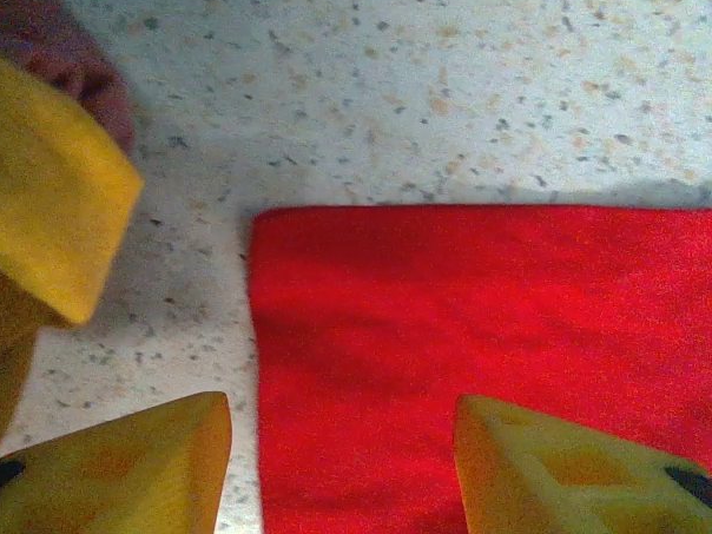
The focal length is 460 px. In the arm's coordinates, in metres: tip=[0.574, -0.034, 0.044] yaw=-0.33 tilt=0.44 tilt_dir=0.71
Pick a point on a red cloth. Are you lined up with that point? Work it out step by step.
Red cloth: pixel (568, 312)
Going straight down, the gripper lands at: (319, 375)
Error right in the image ≈ 0.071 m
Error up in the image ≈ 0.013 m
Image right, in the arm's axes = (cos(yaw), sin(yaw)) = (cos(-0.33), sin(-0.33)) = (0.946, -0.324)
Image up, in the arm's axes = (-sin(yaw), cos(yaw)) = (0.324, 0.946)
Move = error right · image right + error up · image up = 0.071 · (0.946, -0.324) + 0.013 · (0.324, 0.946) = (0.071, -0.011) m
Goal = tip + move = (0.574, -0.034) + (0.071, -0.011) = (0.645, -0.045) m
Length of the move = √(0.071² + (-0.011)²) = 0.072 m
Lined up (within 0.02 m)? 0.072 ≥ 0.02, so no
